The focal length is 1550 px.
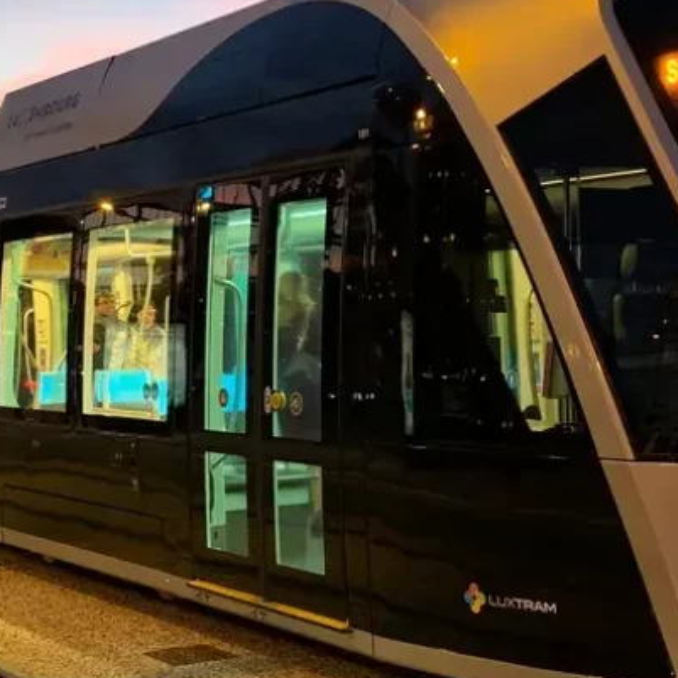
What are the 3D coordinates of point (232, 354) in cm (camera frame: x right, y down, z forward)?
(-53, 7, 767)

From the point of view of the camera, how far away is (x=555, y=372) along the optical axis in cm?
568

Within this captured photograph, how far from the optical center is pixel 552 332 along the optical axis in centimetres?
565

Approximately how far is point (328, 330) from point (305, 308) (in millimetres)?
264

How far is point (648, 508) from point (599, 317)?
27.1 inches

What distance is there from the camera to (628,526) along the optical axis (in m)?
5.47

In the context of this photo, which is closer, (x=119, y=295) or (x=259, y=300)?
(x=259, y=300)

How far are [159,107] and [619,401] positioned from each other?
3.99m

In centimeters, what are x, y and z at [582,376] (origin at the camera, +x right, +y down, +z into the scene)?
(87, 13, 556)

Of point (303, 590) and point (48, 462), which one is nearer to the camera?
point (303, 590)

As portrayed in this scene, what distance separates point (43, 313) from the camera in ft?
32.2

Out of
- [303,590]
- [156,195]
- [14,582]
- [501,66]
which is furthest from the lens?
[14,582]

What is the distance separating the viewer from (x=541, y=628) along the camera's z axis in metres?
5.81

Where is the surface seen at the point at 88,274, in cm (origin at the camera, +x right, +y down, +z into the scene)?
(-150, -39, 921)

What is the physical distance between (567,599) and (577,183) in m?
1.51

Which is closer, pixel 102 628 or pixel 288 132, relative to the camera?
pixel 288 132

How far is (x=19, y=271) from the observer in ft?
33.5

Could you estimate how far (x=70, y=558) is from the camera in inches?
379

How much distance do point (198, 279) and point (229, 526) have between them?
1267 millimetres

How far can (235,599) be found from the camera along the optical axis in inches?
304

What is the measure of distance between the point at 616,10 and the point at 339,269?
1.73 m

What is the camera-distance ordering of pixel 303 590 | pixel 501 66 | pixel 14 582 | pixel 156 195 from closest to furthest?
1. pixel 501 66
2. pixel 303 590
3. pixel 156 195
4. pixel 14 582

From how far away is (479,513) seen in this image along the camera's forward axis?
6036 mm
